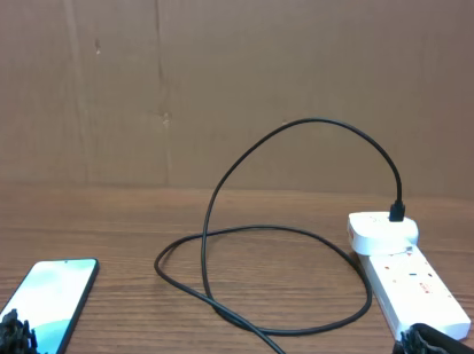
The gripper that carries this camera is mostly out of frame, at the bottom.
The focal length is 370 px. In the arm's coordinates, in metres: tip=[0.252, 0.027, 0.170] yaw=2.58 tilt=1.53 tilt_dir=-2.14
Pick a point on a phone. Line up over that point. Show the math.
Phone: pixel (47, 299)
Where the gripper would land: below the image
Error right in the image: about -0.180 m
Error up in the image: about 0.221 m
Image right, in the arm's axes = (cos(yaw), sin(yaw)) = (cos(2.58), sin(2.58)) = (-0.846, 0.533)
Image up, in the arm's axes = (-sin(yaw), cos(yaw)) = (-0.533, -0.846)
Move = error right * image right + error up * image up = -0.180 * (-0.846, 0.533) + 0.221 * (-0.533, -0.846) = (0.034, -0.283) m
Target = tip + move = (0.252, 0.027) + (0.034, -0.283) = (0.286, -0.256) m
Distance to move = sqrt(0.034^2 + (-0.283)^2) = 0.285 m
Already lined up (within 0.02 m)? 0.285 >= 0.02, so no
